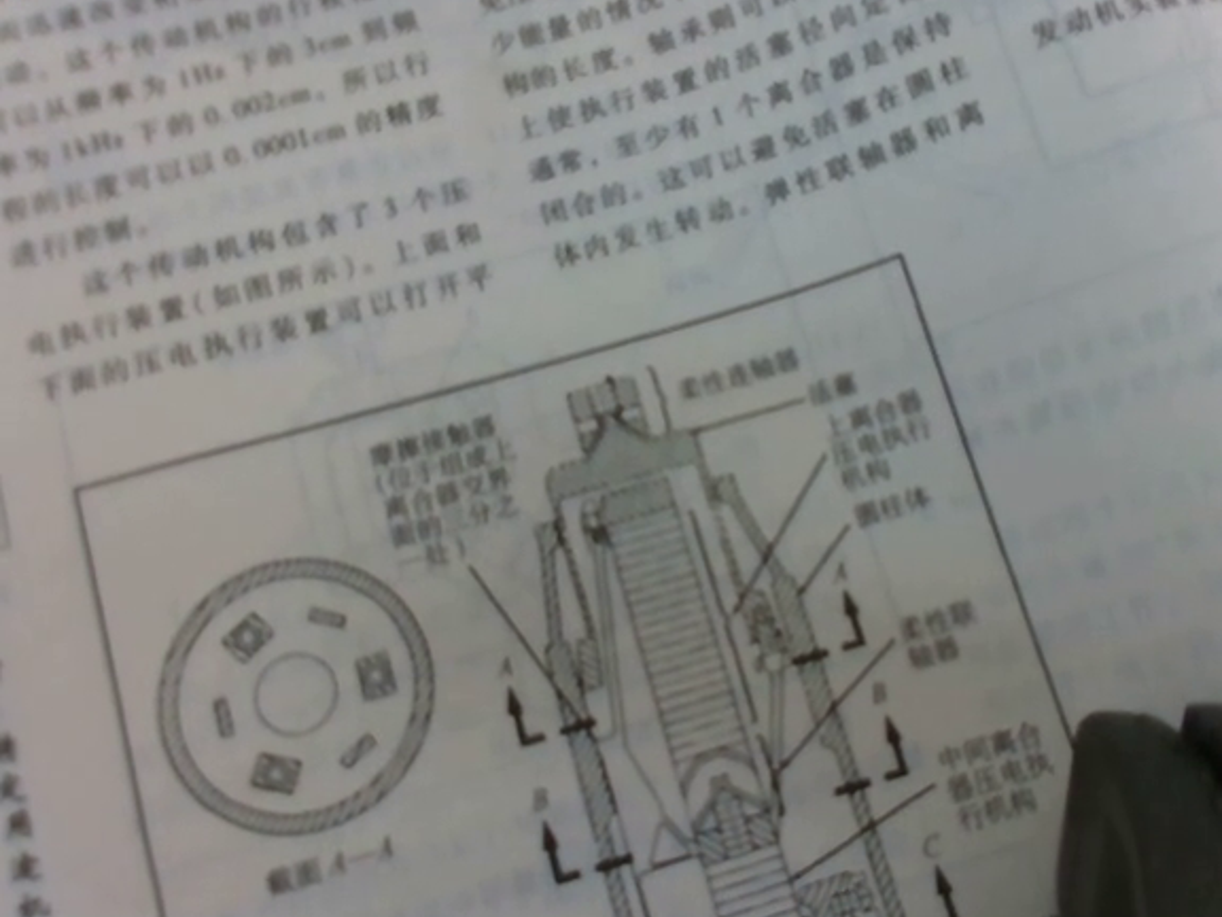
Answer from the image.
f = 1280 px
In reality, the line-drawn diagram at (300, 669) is 0.03 metres wide.
